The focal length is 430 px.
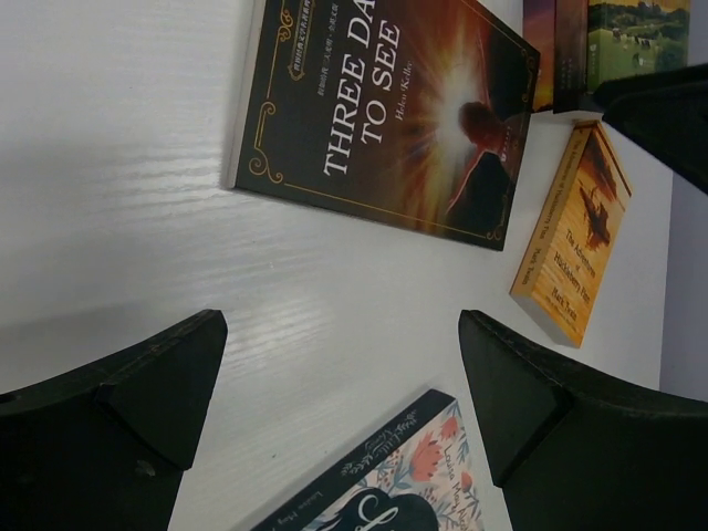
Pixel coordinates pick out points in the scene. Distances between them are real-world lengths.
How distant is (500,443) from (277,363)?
127 millimetres

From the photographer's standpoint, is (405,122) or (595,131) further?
(595,131)

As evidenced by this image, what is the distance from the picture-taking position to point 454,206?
10.76 inches

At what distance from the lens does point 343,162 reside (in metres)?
0.214

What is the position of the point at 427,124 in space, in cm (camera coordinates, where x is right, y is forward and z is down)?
(4.0, 24.7, -8.4)

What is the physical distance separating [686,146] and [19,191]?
0.258 metres

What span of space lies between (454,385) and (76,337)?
23.5cm

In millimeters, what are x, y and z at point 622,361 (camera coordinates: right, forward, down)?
(320, 517, 108)

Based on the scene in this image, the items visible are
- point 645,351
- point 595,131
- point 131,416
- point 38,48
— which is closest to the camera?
point 131,416

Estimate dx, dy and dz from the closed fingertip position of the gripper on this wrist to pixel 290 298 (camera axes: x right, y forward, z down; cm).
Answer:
(-2.7, 6.4, -0.3)

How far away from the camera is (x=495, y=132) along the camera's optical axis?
286 mm

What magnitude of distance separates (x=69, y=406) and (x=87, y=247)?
10.3 centimetres

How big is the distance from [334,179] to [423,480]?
0.187 meters

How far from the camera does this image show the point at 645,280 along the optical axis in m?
0.542

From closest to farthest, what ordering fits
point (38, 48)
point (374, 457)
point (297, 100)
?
point (38, 48) → point (297, 100) → point (374, 457)

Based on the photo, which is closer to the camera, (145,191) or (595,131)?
(145,191)

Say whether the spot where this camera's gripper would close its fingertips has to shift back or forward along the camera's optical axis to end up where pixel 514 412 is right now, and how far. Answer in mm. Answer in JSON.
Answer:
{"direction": "back", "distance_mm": 49}

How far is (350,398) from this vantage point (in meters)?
0.246

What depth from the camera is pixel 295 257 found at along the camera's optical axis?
0.698 feet

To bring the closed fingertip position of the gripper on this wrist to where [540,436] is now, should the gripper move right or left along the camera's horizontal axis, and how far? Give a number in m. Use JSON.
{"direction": "right", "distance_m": 0.043}

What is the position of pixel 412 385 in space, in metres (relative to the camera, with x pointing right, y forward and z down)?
(0.035, 0.279, 0.073)

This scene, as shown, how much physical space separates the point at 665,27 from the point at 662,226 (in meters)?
0.313

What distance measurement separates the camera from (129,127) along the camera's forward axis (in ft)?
0.527

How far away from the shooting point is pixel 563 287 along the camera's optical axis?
358 mm

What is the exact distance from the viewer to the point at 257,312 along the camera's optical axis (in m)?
0.203

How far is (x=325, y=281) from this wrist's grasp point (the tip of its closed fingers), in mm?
78

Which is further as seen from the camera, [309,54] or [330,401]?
[330,401]
